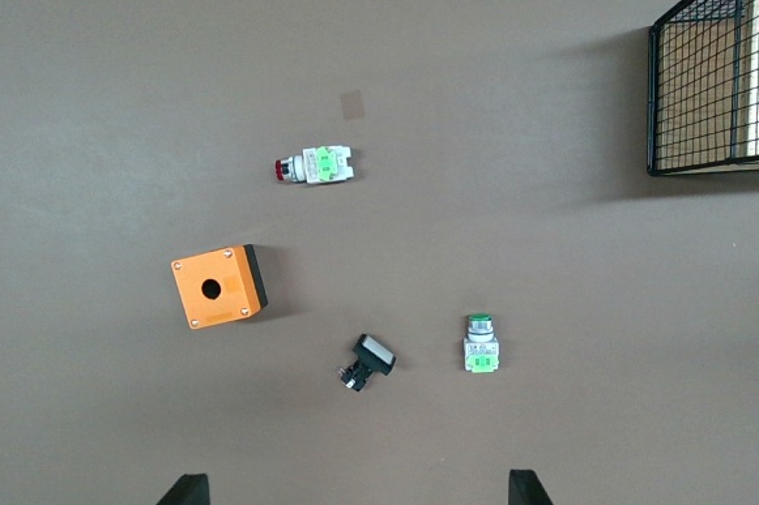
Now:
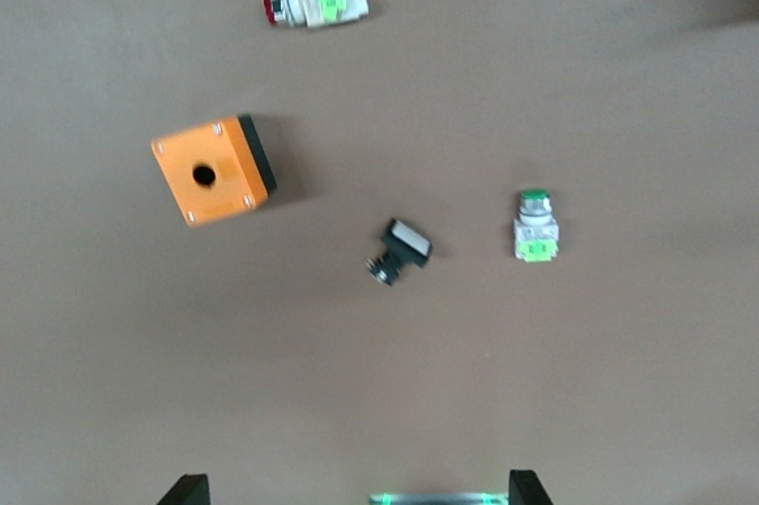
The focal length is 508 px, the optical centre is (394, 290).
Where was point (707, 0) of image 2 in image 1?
[597, 184]
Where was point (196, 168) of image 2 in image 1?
[205, 283]
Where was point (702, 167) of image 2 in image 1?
[609, 301]
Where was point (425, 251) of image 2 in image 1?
[389, 361]
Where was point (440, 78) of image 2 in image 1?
[406, 226]
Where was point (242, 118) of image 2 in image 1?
[246, 246]
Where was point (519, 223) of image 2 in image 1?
[467, 341]
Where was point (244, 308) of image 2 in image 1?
[226, 409]
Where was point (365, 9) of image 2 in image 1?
[351, 174]
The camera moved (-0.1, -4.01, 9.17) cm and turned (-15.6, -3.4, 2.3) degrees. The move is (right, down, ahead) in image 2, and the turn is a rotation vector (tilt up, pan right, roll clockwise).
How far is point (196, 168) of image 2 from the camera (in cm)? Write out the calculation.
Match in image 1: (205, 283)
Lens distortion: small
With the camera's turn undone = (205, 283) rotated by (15.6, 3.4, -2.3) degrees = (229, 150)
Disparity in x = 229 - 196 = 33 px
Pixels from centre = 229 - 394 = -165 px
Depth = (focal length * move right - pixels from centre * move ahead) / disparity = (508 * (-0.1) - (-165) * 9.17) / 33 = (-50.8 - (-1513.05)) / 33 = 1462.25 / 33 = 44.3 cm
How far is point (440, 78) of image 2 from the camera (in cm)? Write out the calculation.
Match in image 1: (406, 226)
Lens distortion: small
With the camera's turn undone = (406, 226) rotated by (15.6, 3.4, -2.3) degrees = (433, 75)
Disparity in x = 433 - 440 = -7 px, too small to triangulate
Depth ≈ 44.4 cm
